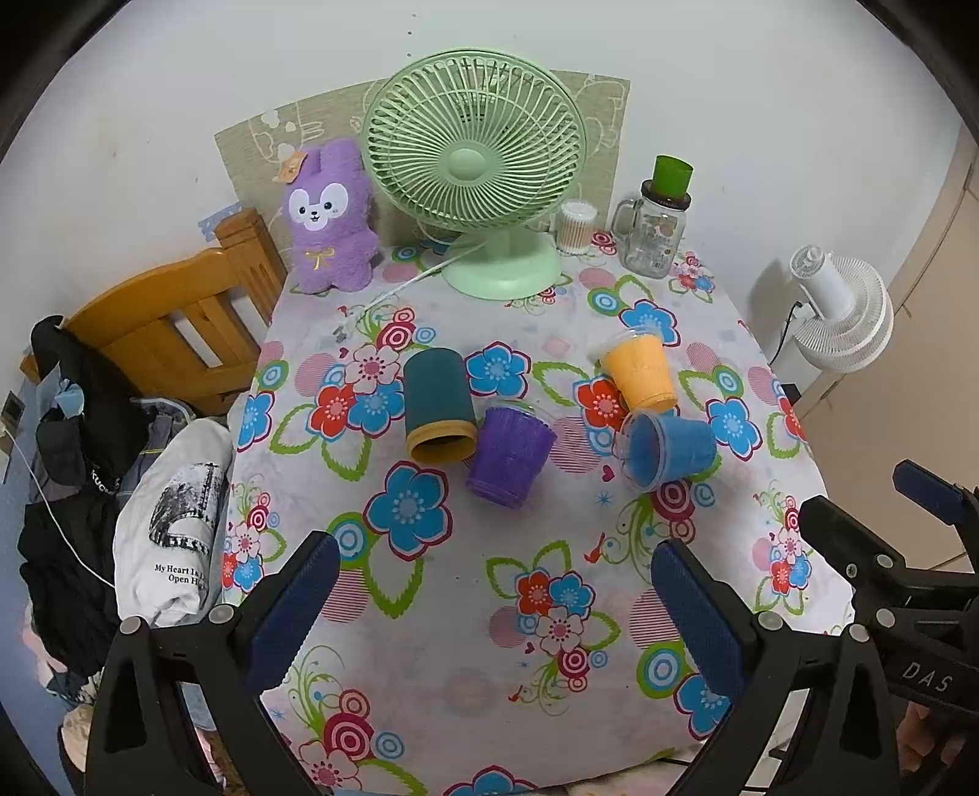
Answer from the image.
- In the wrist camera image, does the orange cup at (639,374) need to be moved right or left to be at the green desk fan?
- left
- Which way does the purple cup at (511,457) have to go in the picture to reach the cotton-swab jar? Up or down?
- up
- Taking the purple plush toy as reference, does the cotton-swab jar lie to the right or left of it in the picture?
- right
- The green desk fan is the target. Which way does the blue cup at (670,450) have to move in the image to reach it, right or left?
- left
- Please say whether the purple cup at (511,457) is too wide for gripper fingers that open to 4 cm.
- yes
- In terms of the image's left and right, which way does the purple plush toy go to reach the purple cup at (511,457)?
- right
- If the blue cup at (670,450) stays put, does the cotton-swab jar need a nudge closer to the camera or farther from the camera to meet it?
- closer
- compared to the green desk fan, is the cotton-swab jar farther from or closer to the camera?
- farther
